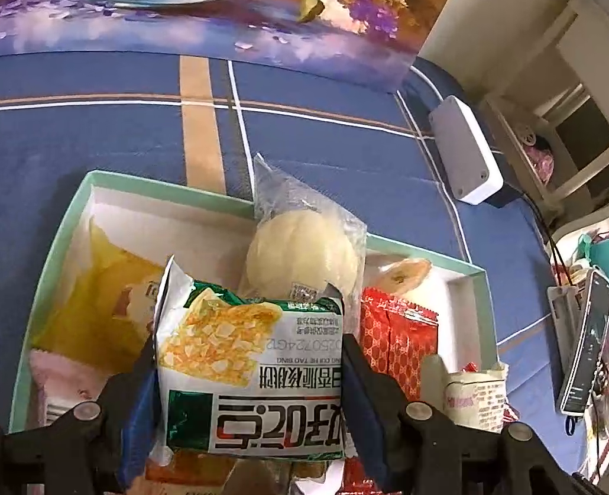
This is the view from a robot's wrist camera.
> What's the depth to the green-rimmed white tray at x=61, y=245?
Maybe 148 mm.
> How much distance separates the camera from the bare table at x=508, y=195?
I can't find the bare table in this picture.
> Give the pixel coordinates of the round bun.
x=303, y=245
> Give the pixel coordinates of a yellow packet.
x=96, y=298
